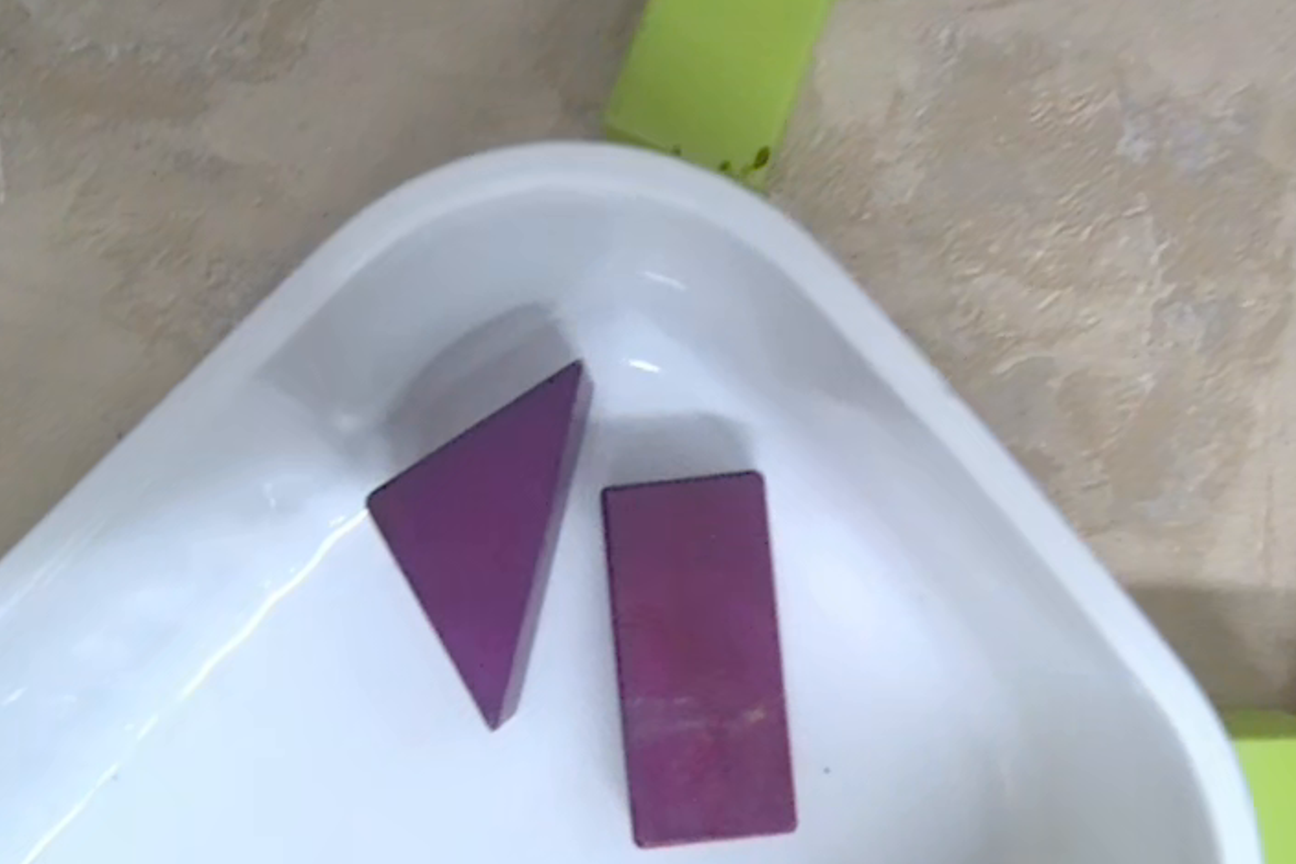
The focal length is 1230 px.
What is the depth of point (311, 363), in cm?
17.3
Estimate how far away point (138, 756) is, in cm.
22.4
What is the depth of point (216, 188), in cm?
22.5
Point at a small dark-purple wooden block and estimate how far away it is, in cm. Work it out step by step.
Pixel: (681, 528)
Edge pixels: (619, 667), (780, 651)
Apparent size = sqrt((780 - 619)^2 + (667 - 651)^2) = 162 px
True size ≈ 2.7 cm
Depth = focal length * true size / apparent size = 1230 * 2.7 / 162 = 20.5 cm
